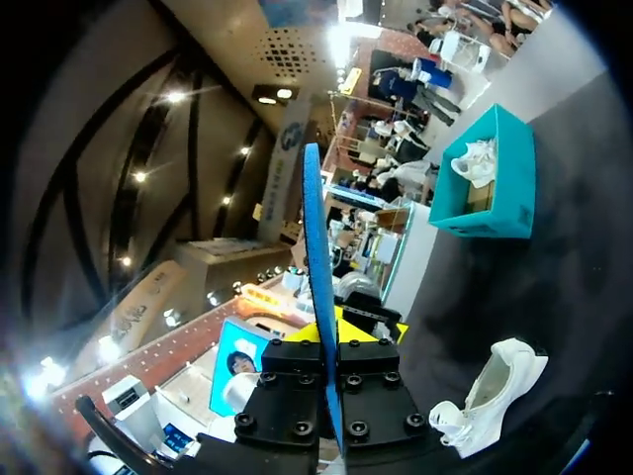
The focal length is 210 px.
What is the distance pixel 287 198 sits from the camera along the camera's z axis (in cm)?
669.2

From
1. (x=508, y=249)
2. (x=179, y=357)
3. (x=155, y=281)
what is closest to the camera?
(x=508, y=249)

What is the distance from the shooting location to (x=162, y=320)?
2728 millimetres

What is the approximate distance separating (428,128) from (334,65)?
3282 millimetres

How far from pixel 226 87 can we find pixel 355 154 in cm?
464.4

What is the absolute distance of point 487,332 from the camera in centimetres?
35.4

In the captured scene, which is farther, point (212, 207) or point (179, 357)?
point (212, 207)

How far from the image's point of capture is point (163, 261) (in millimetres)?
3788

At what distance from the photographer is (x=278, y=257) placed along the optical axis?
6951mm

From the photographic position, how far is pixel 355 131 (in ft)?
19.816

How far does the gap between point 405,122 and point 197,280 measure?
19.511 ft

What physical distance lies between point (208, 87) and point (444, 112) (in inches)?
220.58

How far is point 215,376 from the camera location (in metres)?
1.329

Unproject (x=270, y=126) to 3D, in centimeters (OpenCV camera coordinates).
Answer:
(-209.2, -405.6, 618.3)

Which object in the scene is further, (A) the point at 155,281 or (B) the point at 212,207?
(B) the point at 212,207

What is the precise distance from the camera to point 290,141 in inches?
240.19

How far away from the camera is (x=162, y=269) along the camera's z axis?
3.684 meters

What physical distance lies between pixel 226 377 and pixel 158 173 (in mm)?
4333

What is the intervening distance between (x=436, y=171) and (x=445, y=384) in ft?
6.739

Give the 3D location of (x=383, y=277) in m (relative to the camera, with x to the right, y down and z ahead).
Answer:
(0.385, 0.252, 1.488)

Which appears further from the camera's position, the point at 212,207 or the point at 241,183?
the point at 241,183

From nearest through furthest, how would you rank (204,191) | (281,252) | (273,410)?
(273,410)
(204,191)
(281,252)

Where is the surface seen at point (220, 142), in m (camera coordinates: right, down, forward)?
(-3.112, -2.817, 4.759)
